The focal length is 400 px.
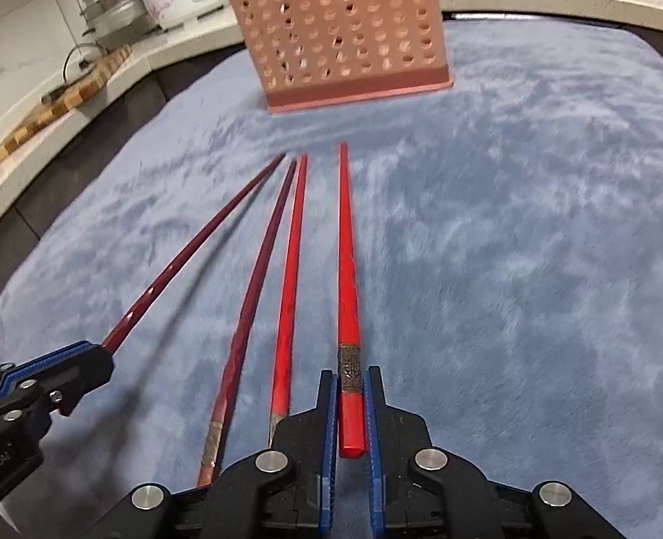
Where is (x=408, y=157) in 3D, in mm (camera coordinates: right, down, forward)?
(51, -75, 259)

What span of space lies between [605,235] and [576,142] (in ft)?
0.297

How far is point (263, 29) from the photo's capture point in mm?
314

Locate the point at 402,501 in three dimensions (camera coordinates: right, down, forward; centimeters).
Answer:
(1.3, 4.3, 6.5)

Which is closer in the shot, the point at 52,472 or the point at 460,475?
the point at 460,475

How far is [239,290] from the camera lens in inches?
8.65

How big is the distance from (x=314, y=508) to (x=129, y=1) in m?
1.257

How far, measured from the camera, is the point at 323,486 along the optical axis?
0.228 feet

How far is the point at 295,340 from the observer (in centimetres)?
18.7

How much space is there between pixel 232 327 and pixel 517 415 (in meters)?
0.143

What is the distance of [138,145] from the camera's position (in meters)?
0.447

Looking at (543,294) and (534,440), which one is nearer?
(534,440)

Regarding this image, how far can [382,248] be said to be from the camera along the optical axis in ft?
0.695

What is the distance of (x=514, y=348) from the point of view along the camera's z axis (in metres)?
0.152

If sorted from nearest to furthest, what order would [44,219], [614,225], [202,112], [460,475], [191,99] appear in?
[460,475], [614,225], [202,112], [191,99], [44,219]

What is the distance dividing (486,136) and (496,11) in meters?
0.417

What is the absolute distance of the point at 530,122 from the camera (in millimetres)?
250

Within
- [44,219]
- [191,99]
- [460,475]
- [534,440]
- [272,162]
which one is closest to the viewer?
[460,475]

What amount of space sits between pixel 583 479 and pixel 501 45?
0.443m

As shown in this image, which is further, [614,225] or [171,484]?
[614,225]

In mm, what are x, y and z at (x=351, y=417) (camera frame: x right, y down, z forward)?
(5, 41, 107)

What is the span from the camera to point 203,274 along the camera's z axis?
0.236 m

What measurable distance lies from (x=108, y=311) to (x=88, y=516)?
135mm
